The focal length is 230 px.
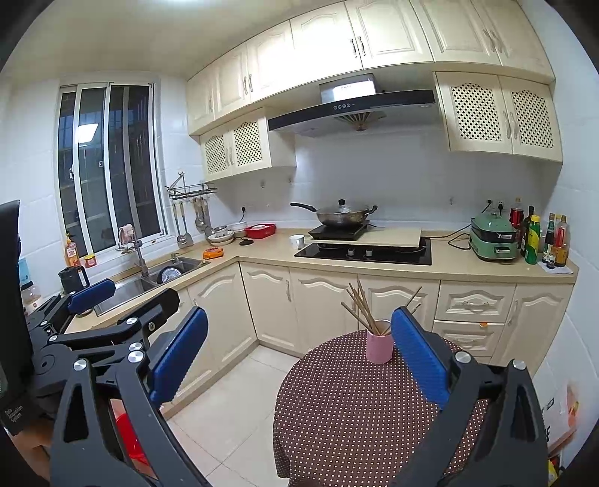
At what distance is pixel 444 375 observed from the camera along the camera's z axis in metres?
0.069

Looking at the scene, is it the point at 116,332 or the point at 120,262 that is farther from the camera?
the point at 120,262

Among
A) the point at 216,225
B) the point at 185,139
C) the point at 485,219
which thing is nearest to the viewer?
the point at 485,219

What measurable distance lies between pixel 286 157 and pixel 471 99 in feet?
4.136

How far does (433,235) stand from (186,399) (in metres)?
1.868

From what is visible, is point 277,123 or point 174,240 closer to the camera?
point 277,123

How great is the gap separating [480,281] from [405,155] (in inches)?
35.05

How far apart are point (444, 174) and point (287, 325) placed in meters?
1.385

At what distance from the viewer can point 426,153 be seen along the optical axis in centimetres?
118.9

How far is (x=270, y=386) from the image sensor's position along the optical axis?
1.269 metres

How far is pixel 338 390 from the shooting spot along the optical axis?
49.7 cm

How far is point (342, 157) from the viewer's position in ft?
4.887

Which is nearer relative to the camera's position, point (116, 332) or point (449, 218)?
point (116, 332)

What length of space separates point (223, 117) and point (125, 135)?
78.6cm

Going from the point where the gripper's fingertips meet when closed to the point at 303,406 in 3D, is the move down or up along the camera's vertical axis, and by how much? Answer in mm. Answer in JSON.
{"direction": "down", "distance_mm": 356}

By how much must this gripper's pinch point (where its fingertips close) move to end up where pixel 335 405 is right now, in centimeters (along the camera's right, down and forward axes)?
(8.6, 34.8, 31.9)

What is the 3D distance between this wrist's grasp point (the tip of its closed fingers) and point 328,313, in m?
1.164

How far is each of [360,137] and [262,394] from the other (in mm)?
1767

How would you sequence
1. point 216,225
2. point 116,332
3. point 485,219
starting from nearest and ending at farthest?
point 116,332
point 485,219
point 216,225

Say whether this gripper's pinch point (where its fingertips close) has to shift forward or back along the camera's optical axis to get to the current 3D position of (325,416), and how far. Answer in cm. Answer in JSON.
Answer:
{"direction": "forward", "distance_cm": 29.1}

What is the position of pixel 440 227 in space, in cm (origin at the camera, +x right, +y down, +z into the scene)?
(90.9, -10.6, 127.8)

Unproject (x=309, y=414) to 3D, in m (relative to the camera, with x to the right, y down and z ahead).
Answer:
(0.024, 0.398, 0.435)

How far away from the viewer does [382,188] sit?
4.648ft

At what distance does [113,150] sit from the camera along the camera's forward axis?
116.5cm

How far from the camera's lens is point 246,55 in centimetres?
113.2

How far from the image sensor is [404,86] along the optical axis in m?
0.988

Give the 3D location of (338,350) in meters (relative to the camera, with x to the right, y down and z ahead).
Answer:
(0.122, 0.326, 0.649)
